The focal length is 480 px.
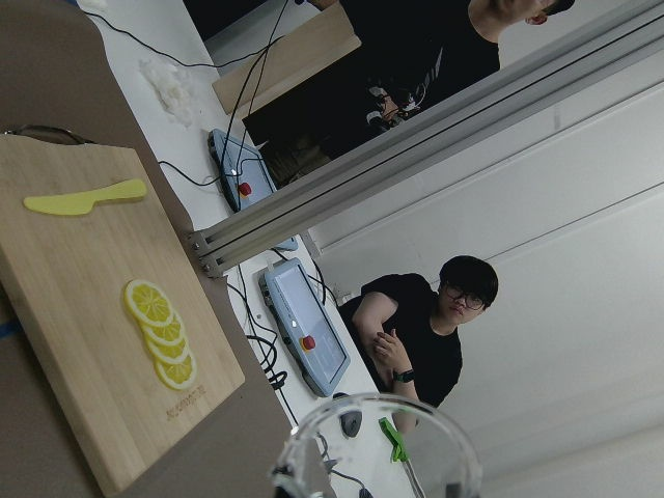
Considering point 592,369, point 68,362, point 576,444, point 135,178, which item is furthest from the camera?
point 592,369

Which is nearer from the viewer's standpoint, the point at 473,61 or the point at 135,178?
the point at 135,178

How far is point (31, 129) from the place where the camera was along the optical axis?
0.491 metres

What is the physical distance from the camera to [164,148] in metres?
0.917

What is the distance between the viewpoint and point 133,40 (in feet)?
3.259

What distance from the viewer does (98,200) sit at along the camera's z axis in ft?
1.645

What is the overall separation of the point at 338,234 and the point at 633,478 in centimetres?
171.3

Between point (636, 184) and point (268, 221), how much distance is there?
2213 mm

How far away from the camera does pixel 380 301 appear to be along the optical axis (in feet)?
5.332

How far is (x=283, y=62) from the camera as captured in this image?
4.004ft

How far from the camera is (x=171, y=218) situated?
24.88 inches

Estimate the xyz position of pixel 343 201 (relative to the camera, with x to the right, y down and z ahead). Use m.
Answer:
(0.013, -0.056, 0.589)

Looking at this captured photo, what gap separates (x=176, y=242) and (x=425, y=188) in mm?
1985

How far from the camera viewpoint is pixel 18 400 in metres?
0.361

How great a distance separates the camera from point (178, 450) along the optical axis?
1.576ft

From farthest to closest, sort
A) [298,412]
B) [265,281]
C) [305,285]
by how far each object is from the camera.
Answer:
[305,285]
[265,281]
[298,412]

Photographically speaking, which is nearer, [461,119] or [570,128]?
[461,119]

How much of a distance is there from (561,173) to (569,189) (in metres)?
0.083

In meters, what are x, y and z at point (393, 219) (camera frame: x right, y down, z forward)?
(0.316, -0.146, 2.506)

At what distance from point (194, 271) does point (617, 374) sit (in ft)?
8.107

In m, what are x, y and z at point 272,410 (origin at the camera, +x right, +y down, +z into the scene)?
(-0.083, 0.224, 0.658)

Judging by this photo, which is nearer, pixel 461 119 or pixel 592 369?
pixel 461 119

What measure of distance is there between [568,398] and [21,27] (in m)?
2.686
